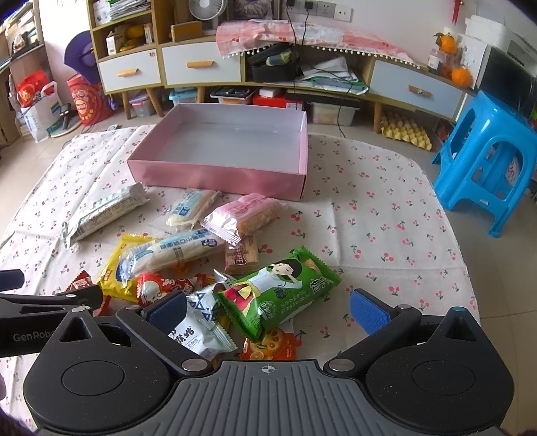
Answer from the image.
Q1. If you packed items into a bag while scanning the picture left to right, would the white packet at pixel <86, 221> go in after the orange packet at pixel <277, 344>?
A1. no

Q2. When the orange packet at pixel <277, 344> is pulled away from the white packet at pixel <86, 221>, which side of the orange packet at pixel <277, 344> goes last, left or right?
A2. left

